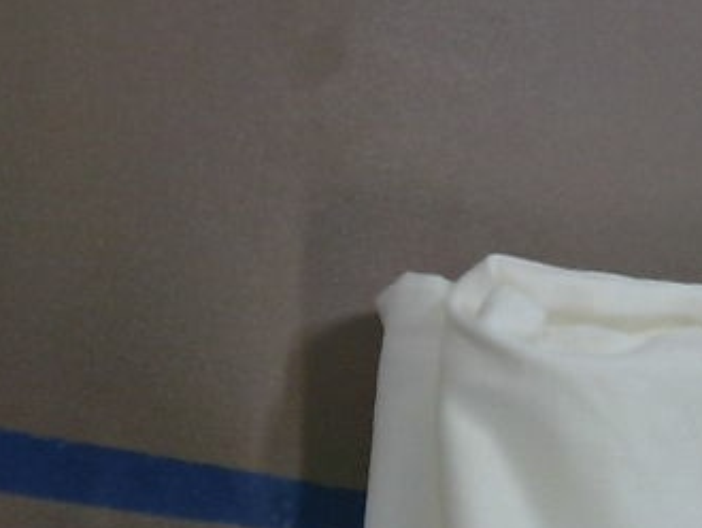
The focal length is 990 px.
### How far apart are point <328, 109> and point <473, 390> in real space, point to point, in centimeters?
I'd say 6.3 centimetres.

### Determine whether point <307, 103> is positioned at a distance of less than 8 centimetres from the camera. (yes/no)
no

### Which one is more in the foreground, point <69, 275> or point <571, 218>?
The closer one is point <69, 275>.

